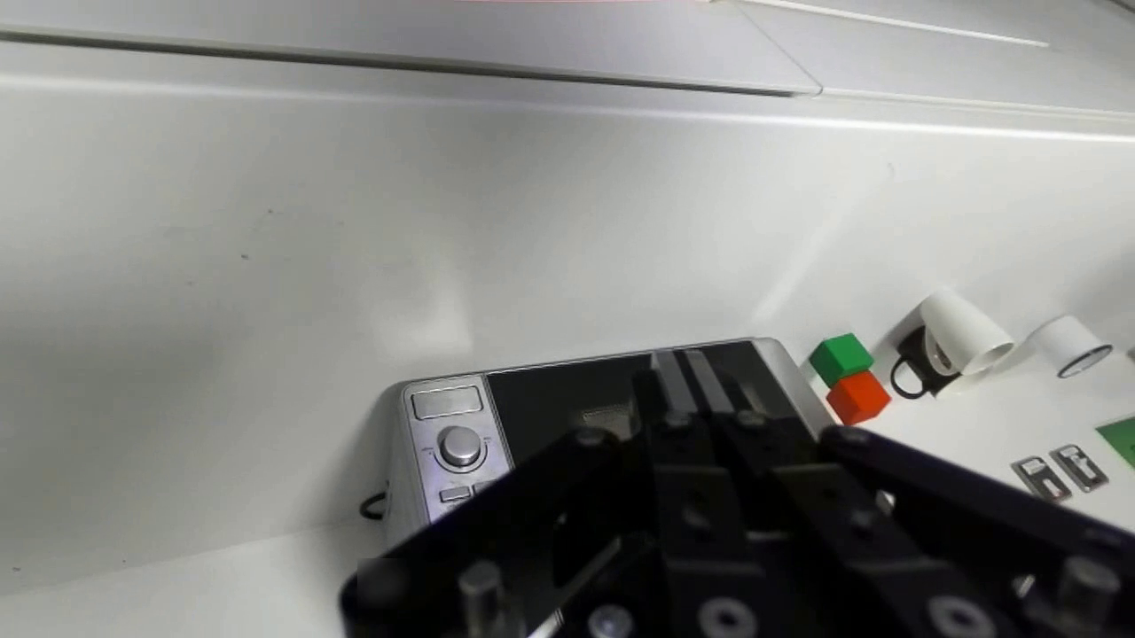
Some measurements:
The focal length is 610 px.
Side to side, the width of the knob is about 3.5 cm.
